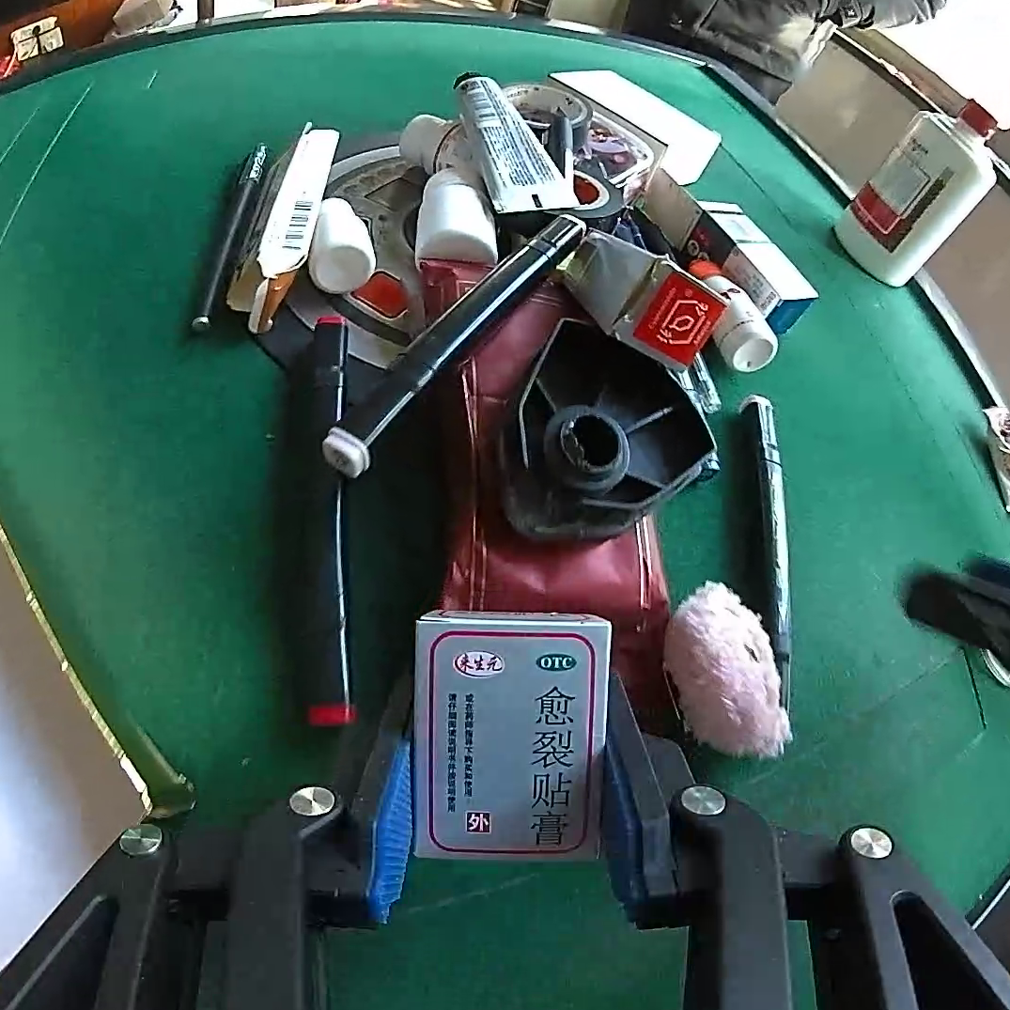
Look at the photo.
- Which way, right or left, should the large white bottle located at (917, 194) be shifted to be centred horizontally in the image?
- Left
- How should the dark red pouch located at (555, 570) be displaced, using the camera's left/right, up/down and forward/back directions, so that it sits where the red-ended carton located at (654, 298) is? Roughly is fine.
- Right 3 cm, up 8 cm and back 2 cm
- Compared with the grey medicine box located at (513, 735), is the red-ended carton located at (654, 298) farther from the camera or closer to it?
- Farther
